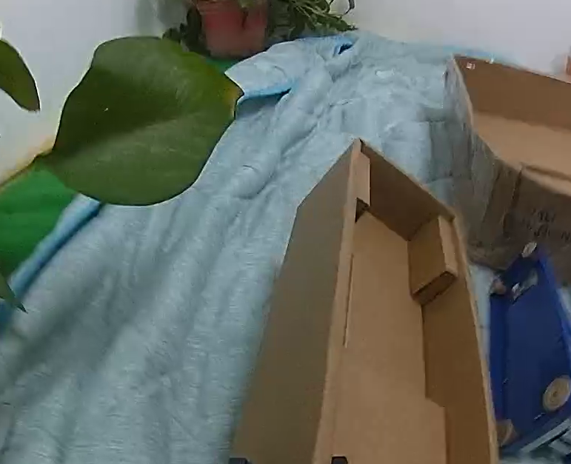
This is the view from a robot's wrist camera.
Question: what is distance of the spot at pixel (501,366) to the camera
In inches, please. Number only.
Answer: 9.1

Question: Out of the spot at pixel (345,302) and the spot at pixel (377,243), which is closer in?
Answer: spot at pixel (345,302)

Question: how far between the spot at pixel (345,302) and the spot at pixel (373,435)
In inches, please. Number only.
Answer: 2.2

Question: Is the spot at pixel (492,61) less than 11 inches away from where the picture was taken? Write 1 for yes and 0 for no.
Answer: 0

